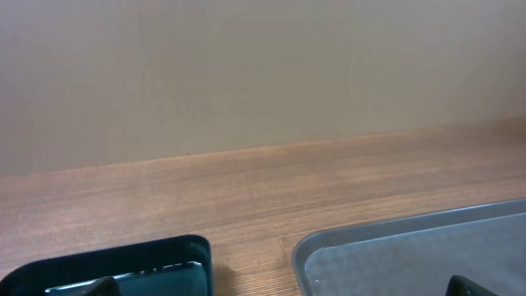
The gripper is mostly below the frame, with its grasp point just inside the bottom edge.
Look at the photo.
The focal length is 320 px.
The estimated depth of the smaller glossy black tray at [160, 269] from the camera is 33.6 cm.
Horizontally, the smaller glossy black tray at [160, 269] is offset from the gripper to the left.
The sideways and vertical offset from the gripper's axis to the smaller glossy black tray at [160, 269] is 12.9 cm left and 15.9 cm down.
